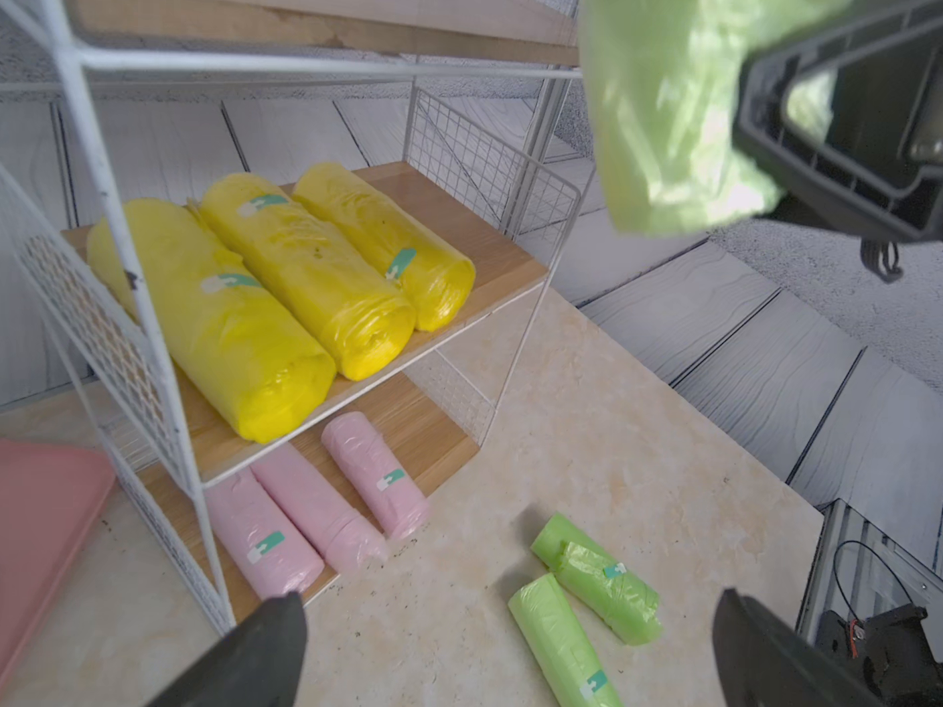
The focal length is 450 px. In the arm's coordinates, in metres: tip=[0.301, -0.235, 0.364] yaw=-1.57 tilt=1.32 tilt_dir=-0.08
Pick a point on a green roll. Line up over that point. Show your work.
Green roll: at (585, 694)
Where the gripper would land: below the image
Gap right in the image: about 0.171 m
Gap up in the image: about 0.063 m
Image right, in the arm's axes = (cos(yaw), sin(yaw)) = (cos(-1.57), sin(-1.57)) = (0.001, -1.000)
Image up, in the arm's axes = (-sin(yaw), cos(yaw)) = (1.000, 0.001)
Move = gap right * image right + gap up * image up = 0.171 * (0.001, -1.000) + 0.063 * (1.000, 0.001) = (0.063, -0.171) m
Target = tip + move = (0.301, -0.235) + (0.063, -0.171) = (0.364, -0.406) m
Distance to move = sqrt(0.063^2 + (-0.171)^2) = 0.182 m
Lined up to begin with (within 0.02 m)? 0.182 >= 0.02, so no
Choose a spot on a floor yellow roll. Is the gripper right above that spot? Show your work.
Floor yellow roll: at (353, 309)
Where the gripper would land: below the image
Gap right in the image: about -0.059 m
Gap up in the image: about 0.151 m
Image right, in the arm's axes = (cos(yaw), sin(yaw)) = (cos(-1.57), sin(-1.57)) = (0.001, -1.000)
Image up, in the arm's axes = (-sin(yaw), cos(yaw)) = (1.000, 0.001)
Move = gap right * image right + gap up * image up = -0.059 * (0.001, -1.000) + 0.151 * (1.000, 0.001) = (0.151, 0.059) m
Target = tip + move = (0.301, -0.235) + (0.151, 0.059) = (0.452, -0.176) m
Distance to move = sqrt(0.151^2 + 0.059^2) = 0.162 m
Lined up (within 0.02 m)? 0.162 >= 0.02, so no
